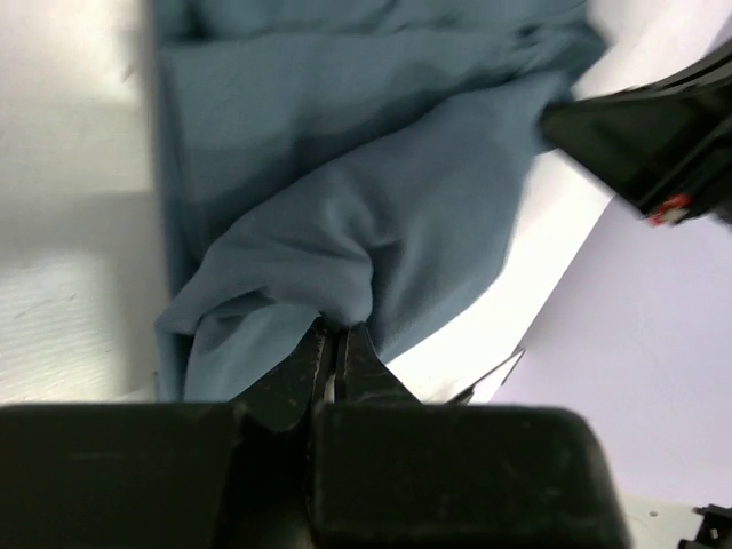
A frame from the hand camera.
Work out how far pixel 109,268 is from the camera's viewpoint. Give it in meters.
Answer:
0.146
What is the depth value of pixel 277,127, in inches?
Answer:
5.9
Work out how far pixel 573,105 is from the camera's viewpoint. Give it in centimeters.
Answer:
25.2
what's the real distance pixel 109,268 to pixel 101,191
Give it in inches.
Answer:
1.1
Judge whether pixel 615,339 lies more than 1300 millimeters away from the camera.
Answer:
nope
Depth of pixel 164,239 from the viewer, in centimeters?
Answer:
15.3
